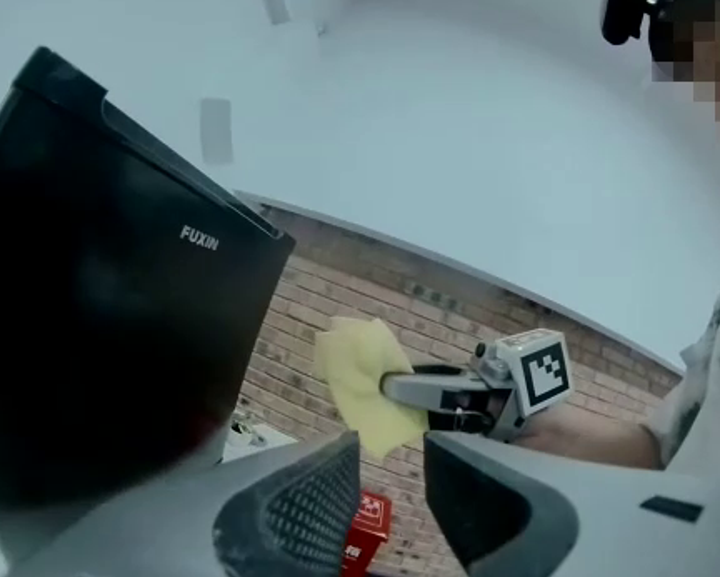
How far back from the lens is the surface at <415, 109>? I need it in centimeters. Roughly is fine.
Looks like 78 cm.
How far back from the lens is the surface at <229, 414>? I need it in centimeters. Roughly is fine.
Looks like 41 cm.
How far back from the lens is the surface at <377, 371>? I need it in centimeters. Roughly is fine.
Looks like 24 cm.
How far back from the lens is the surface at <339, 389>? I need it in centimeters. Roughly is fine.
Looks like 23 cm.
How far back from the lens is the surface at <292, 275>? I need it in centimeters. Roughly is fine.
Looks like 96 cm.
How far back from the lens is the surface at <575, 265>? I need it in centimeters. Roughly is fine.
Looks like 71 cm.
